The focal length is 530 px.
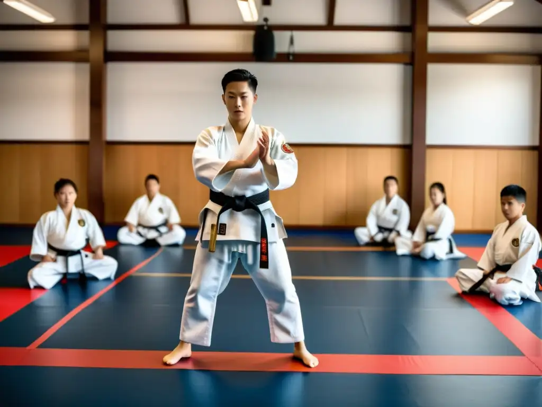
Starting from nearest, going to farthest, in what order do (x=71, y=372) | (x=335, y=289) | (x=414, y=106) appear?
(x=71, y=372)
(x=335, y=289)
(x=414, y=106)

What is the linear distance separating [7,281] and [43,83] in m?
5.30

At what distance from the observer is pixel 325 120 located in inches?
369

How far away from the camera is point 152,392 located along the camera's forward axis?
2676mm

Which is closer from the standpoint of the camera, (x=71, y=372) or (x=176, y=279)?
(x=71, y=372)

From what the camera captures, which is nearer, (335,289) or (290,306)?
(290,306)

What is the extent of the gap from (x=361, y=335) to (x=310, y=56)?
656cm

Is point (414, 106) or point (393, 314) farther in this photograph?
point (414, 106)

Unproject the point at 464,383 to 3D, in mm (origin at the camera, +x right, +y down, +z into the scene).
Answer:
(1039, 965, 2834)

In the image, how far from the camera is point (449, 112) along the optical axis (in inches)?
364

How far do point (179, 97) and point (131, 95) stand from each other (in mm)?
859

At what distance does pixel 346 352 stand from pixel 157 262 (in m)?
3.47

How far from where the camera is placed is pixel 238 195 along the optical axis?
2914mm

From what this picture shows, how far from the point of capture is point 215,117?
9.40 meters

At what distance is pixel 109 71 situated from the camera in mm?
9430

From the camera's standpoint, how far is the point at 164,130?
945cm

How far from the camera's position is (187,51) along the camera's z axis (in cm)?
934

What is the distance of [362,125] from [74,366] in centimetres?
729

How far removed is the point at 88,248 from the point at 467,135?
651cm

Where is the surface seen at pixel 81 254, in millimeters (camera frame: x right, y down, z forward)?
(-1845, 497, 5145)

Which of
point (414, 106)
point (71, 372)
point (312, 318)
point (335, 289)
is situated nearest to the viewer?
point (71, 372)

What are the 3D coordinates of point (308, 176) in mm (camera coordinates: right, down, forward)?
(674, -486, 9430)

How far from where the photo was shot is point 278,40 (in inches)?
367
